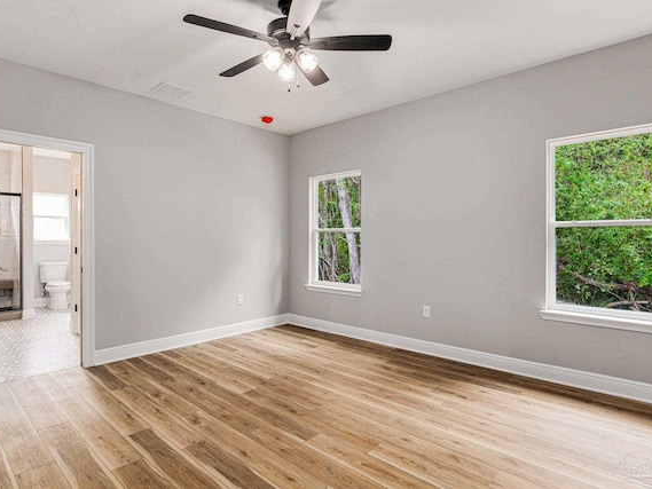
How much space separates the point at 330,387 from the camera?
10.4ft

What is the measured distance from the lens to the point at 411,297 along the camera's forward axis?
4209 millimetres

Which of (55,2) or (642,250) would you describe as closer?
(55,2)

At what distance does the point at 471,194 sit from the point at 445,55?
1304 mm

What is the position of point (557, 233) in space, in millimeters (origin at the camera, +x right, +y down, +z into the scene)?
(2002, -99, 3367)

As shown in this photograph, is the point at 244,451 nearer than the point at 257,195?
Yes

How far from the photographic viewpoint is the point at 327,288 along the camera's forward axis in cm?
506

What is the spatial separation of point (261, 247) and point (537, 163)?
3361mm

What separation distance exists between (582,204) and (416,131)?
1.72 m

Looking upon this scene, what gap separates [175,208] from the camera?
426 centimetres

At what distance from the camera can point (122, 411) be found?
2.67 metres

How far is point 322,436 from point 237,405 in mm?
753

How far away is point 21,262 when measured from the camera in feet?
19.2

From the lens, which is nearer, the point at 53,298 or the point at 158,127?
the point at 158,127

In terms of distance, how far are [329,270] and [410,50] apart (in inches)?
117

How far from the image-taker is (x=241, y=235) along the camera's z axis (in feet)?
16.2

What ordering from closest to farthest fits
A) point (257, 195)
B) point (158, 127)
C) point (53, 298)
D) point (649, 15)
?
point (649, 15), point (158, 127), point (257, 195), point (53, 298)

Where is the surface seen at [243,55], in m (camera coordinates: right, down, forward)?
(-0.68, -1.56, 3.13)

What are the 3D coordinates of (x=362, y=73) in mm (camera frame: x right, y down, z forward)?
(329, -1548, 3472)

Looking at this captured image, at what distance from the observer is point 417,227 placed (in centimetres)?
416

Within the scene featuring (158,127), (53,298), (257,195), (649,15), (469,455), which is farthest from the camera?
(53,298)

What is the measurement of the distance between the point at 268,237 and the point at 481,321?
291 cm

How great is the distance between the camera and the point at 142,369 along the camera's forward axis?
3.55 meters
